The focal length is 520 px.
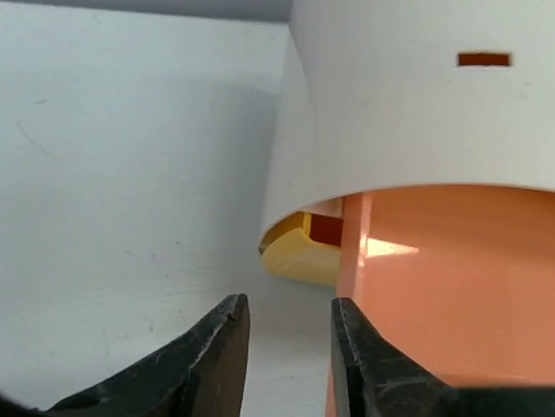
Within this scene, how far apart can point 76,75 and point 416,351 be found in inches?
13.12

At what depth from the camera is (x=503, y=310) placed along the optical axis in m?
0.25

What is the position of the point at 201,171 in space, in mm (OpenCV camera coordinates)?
(-60, -29, 424)

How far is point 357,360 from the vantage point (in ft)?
0.30

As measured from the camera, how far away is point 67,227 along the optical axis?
0.39 meters

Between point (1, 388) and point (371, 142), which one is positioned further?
point (1, 388)

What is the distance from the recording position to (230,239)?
0.41 meters

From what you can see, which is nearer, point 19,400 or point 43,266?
point 19,400

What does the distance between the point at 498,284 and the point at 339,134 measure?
112mm

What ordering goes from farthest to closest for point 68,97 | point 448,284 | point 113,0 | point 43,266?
point 113,0
point 68,97
point 43,266
point 448,284

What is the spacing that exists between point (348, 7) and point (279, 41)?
229 mm

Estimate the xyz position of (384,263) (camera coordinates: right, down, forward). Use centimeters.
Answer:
(5.1, 2.7, 24.7)

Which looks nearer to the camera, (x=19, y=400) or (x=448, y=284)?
(x=448, y=284)

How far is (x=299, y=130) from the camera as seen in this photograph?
0.867 ft

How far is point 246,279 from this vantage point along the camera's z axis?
16.10 inches

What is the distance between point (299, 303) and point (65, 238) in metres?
0.18

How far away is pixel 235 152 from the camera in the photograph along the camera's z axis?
1.433 ft

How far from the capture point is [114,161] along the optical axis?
0.41 meters

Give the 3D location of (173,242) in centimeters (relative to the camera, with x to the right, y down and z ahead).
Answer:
(-7.9, 2.6, 40.3)

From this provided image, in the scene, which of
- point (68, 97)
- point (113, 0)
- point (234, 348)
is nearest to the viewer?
point (234, 348)

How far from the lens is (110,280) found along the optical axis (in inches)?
15.08

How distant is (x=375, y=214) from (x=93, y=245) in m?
0.23

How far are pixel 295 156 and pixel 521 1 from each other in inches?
4.69
